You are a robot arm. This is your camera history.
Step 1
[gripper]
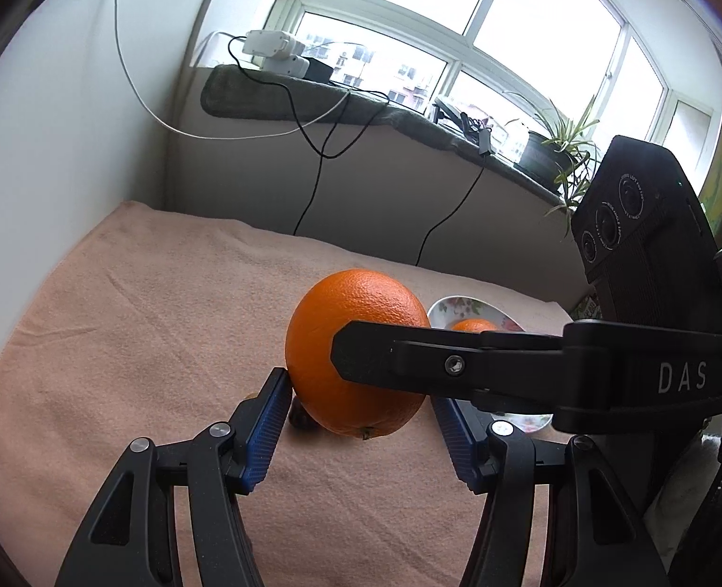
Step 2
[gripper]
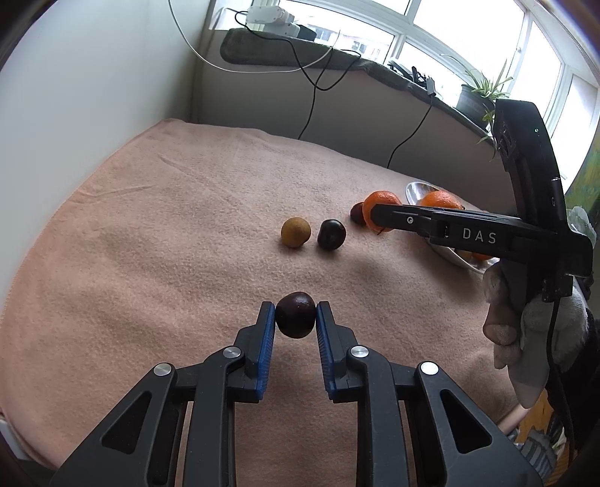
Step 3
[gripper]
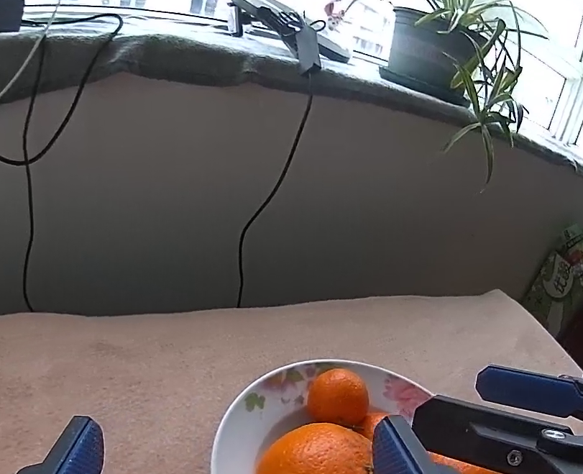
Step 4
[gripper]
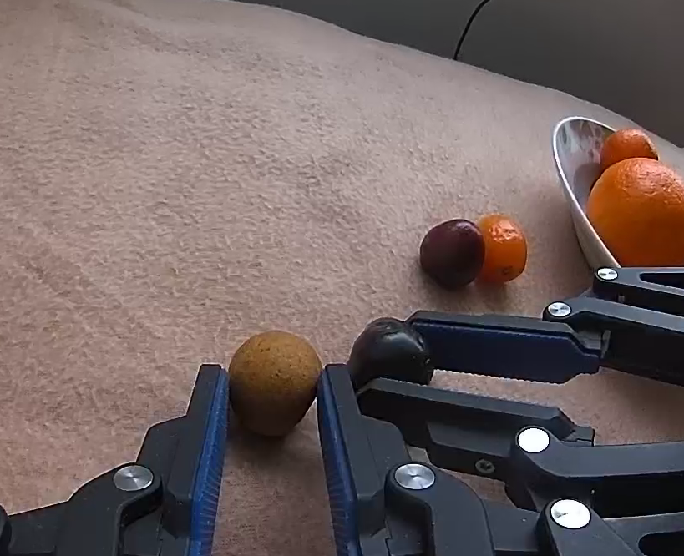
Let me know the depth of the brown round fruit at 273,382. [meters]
0.118
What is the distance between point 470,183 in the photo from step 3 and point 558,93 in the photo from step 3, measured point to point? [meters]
1.652
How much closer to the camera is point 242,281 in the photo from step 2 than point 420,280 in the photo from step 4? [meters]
0.028
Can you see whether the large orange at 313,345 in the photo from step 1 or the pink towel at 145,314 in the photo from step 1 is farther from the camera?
pink towel
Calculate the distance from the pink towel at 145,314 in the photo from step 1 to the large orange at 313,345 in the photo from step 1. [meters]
0.191
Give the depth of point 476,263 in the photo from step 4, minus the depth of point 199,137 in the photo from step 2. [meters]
-0.105
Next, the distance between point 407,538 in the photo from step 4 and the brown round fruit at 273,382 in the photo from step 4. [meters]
0.055
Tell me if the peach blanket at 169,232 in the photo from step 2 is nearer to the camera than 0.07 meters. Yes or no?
no
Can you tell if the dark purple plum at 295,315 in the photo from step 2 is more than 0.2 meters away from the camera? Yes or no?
no
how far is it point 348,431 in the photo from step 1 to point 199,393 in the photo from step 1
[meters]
0.131
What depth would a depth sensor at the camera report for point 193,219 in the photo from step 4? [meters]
0.160
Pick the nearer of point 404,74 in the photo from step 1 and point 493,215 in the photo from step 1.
point 493,215 in the photo from step 1
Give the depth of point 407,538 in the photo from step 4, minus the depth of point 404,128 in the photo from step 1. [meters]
-0.333
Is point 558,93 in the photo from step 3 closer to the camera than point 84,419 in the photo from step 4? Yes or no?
no
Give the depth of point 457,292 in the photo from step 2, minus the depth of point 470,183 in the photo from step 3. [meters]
-0.402
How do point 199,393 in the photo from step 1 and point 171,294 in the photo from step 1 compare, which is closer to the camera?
point 199,393 in the photo from step 1
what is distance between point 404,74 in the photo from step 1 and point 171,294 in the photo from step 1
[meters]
1.236
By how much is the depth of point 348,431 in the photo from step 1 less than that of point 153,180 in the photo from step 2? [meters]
0.106
